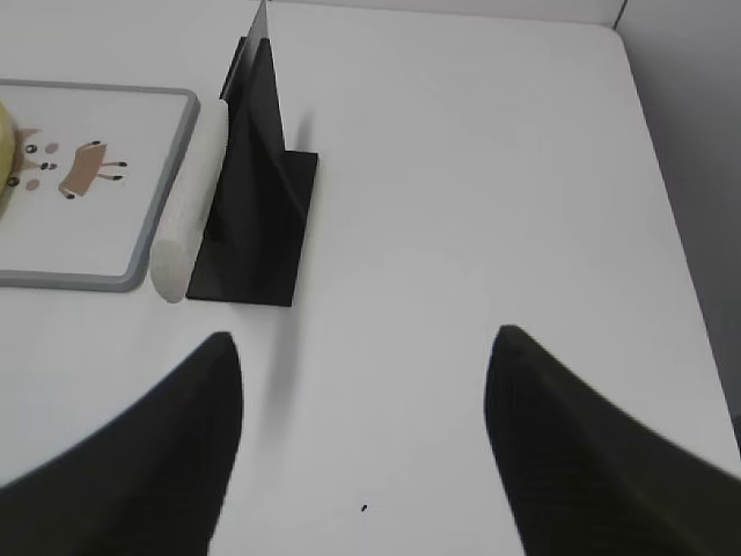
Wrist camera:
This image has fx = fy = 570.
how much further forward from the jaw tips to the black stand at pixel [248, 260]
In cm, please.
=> 26.7 centimetres.
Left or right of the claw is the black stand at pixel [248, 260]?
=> Left.
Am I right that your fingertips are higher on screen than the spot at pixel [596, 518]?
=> Yes.
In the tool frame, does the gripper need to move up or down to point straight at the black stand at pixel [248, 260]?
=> Down.
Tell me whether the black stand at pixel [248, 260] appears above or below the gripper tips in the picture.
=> Above.
